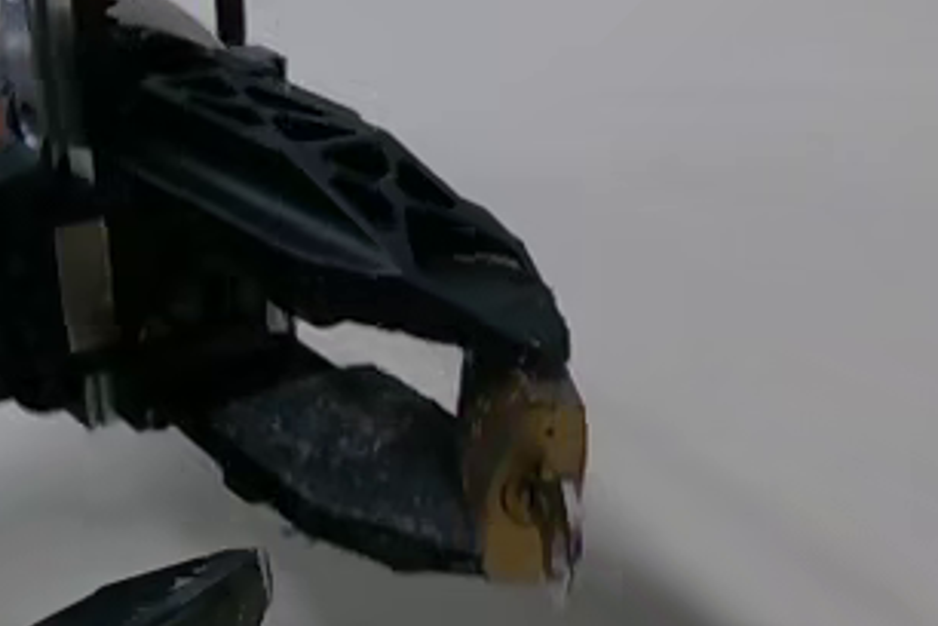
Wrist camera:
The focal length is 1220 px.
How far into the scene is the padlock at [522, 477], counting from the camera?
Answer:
Around 13.4 centimeters
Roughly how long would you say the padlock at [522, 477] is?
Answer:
Around 2.4 centimeters
